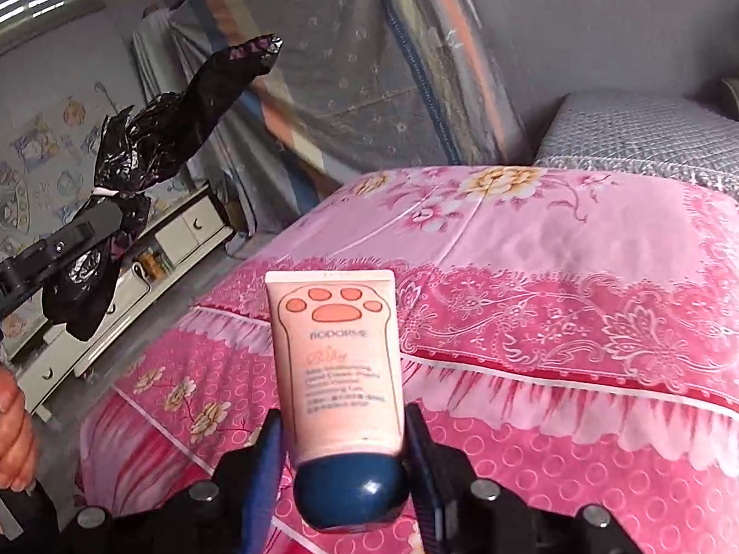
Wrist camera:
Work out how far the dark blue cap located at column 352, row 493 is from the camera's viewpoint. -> 9.2 cm or so.
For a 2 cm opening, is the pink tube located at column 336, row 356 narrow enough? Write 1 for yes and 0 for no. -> 0
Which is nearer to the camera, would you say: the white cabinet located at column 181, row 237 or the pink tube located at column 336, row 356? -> It's the pink tube.
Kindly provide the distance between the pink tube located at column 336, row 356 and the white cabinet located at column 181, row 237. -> approx 256.1 cm
